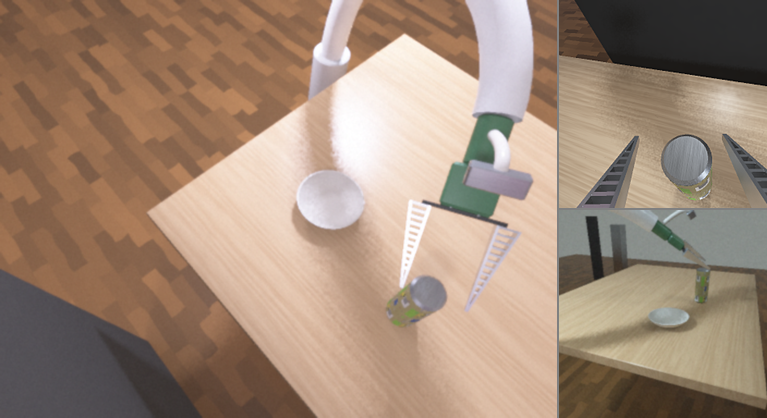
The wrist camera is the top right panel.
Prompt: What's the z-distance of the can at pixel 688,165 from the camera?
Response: 17.5cm.

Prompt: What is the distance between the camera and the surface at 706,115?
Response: 35.1cm.

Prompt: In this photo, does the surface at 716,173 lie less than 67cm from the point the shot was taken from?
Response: Yes.

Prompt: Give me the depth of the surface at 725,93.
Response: 36.8cm.

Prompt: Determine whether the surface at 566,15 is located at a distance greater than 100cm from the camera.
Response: Yes.

